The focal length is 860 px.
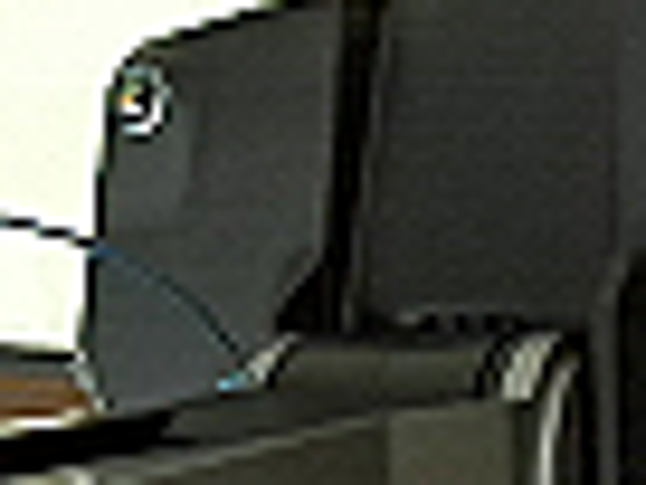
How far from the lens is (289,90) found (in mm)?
595

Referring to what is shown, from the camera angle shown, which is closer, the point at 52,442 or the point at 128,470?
the point at 128,470

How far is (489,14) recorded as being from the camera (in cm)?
56.3

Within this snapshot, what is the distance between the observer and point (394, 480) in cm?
30.6

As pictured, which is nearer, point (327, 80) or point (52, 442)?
point (52, 442)

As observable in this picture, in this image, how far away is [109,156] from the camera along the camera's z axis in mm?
689

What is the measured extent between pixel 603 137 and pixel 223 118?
274 millimetres

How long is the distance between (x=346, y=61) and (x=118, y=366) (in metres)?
0.277

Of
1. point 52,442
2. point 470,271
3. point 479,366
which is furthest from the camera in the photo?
point 470,271

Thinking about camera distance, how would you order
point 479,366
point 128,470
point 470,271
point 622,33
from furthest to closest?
point 470,271
point 622,33
point 479,366
point 128,470

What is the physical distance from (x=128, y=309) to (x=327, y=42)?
244mm

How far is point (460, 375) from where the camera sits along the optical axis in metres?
0.380

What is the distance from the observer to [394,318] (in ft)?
1.798

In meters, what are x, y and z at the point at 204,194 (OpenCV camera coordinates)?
(-0.082, -0.033, 0.626)

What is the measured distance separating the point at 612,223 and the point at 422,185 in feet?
0.455

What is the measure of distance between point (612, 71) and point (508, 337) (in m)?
0.194

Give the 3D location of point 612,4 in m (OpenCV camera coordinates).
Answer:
(0.173, -0.142, 0.499)

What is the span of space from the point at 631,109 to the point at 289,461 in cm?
28.1

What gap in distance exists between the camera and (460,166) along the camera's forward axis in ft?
1.790

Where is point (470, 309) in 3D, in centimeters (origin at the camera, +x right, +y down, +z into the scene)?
(8.9, 4.0, 51.2)

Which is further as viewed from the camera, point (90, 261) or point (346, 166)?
point (90, 261)

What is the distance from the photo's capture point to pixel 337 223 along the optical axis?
0.563 meters

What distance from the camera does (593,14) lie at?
0.508m
